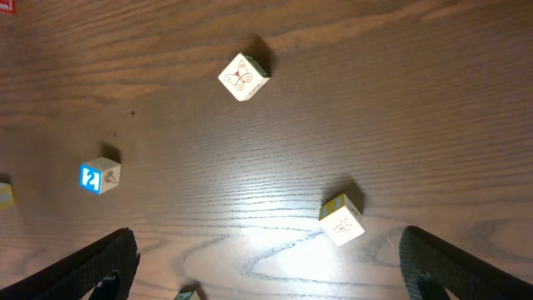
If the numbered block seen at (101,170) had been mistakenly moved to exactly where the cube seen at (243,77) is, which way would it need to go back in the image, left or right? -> Left.
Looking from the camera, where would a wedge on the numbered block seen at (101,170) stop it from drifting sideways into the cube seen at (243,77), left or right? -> Right.
